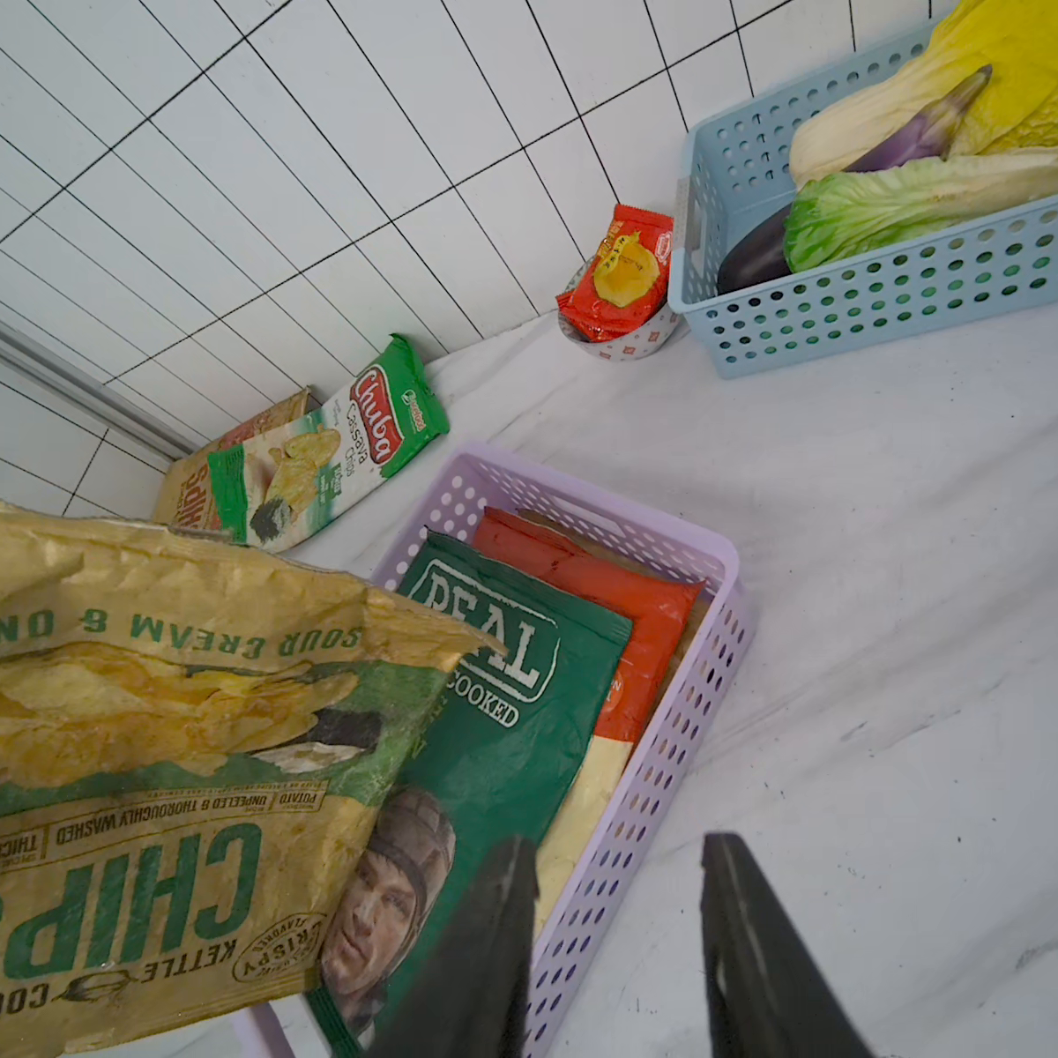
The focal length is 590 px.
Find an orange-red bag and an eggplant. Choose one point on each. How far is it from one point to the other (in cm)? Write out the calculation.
Orange-red bag: at (618, 295), depth ≈ 49.4 cm
Eggplant: at (754, 262), depth ≈ 44.9 cm
Gap in the image plane ≈ 10.3 cm
Depth gap = 49.4 - 44.9 = 4.5 cm
Straight-line distance = √(gap in the image plane² + depth gap²) = √(10.3² + 4.5²) = 11.2 cm
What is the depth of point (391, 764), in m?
0.324
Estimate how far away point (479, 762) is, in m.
0.350
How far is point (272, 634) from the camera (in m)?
0.240
